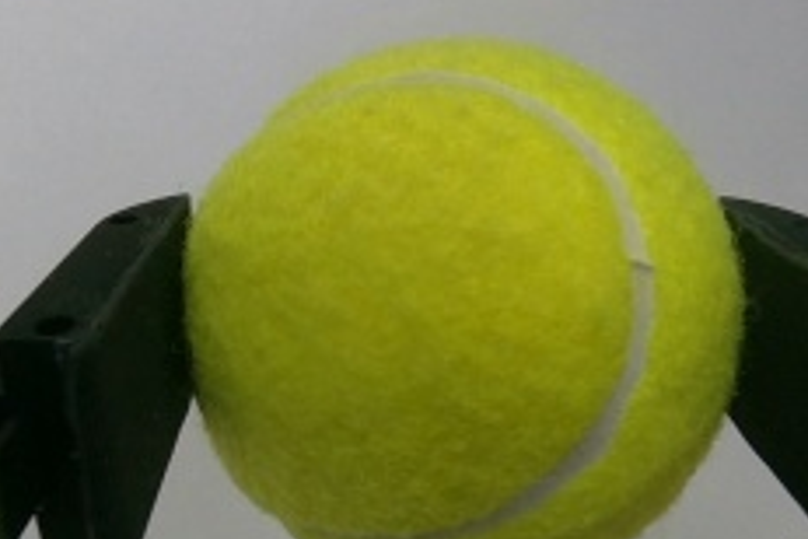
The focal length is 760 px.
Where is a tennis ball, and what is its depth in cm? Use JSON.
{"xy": [466, 285], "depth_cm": 7.9}
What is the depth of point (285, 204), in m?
0.087
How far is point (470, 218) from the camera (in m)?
0.080
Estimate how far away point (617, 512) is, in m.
0.085
